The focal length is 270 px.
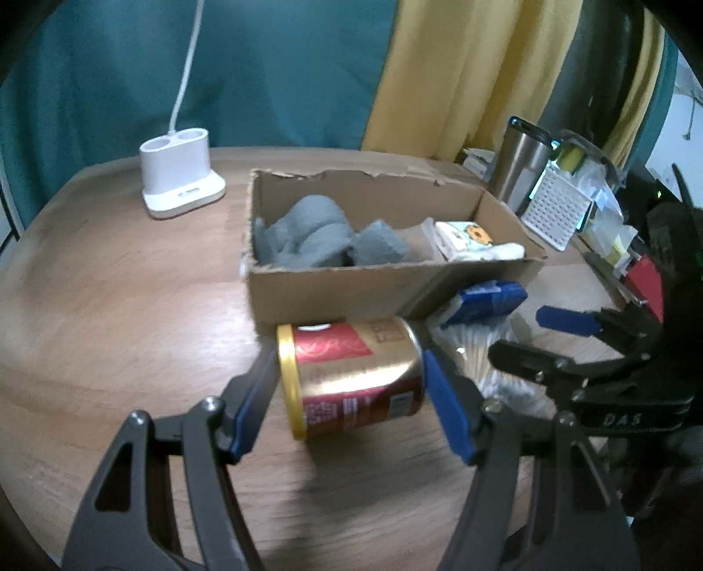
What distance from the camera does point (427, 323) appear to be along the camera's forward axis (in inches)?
7.97

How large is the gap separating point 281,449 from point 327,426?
0.177ft

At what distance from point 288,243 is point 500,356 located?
6.99 inches

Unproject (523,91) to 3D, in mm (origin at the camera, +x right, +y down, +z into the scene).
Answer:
(399, -445, 402)

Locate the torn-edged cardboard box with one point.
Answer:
(334, 286)

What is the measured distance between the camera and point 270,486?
0.368 ft

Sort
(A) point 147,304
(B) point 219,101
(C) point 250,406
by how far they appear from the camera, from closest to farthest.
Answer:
(C) point 250,406
(A) point 147,304
(B) point 219,101

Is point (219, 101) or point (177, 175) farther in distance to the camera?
point (219, 101)

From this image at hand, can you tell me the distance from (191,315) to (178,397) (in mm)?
64

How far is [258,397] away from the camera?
8.5 centimetres

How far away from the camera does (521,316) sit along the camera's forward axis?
24.1cm

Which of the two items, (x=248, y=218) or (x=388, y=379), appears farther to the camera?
(x=248, y=218)

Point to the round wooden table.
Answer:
(110,308)

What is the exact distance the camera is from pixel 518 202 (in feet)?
1.275

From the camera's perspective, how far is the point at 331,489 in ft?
0.387

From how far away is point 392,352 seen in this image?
0.113 m

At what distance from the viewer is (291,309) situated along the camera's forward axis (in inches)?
6.23

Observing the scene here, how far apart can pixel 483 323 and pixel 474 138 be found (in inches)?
23.49

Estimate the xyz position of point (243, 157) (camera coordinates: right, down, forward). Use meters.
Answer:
(-0.177, -0.208, 0.386)
